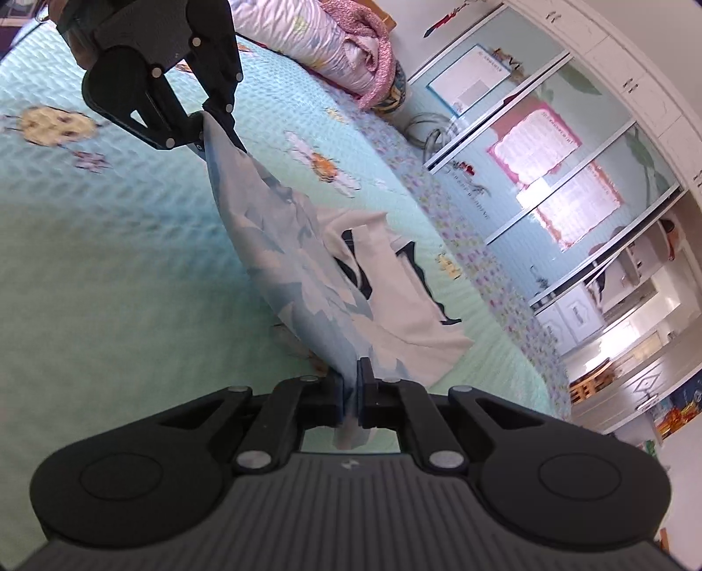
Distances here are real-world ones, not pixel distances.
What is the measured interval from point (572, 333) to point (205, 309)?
2472 mm

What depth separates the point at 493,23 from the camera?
1.930m

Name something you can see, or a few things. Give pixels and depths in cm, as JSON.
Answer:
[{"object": "white garment", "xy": [395, 281], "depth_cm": 45.2}]

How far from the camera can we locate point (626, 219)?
5.594ft

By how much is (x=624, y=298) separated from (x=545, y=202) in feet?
4.168

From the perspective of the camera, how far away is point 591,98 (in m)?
1.666

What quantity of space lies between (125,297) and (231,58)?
0.597 feet

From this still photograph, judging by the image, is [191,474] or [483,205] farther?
[483,205]

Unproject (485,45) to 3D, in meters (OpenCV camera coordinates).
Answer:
(1.104, -2.018, 2.026)

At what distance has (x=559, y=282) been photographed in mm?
2060

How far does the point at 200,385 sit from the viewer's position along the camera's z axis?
18.5cm

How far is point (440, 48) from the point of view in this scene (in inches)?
85.02

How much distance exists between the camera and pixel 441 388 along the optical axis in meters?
0.390

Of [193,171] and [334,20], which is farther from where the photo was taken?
[334,20]

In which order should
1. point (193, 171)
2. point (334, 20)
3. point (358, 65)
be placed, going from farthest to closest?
point (358, 65)
point (334, 20)
point (193, 171)

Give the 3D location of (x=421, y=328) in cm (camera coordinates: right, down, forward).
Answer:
(9.0, 5.5, 42.5)

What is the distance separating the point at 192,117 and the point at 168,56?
0.048m

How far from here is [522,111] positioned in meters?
1.996
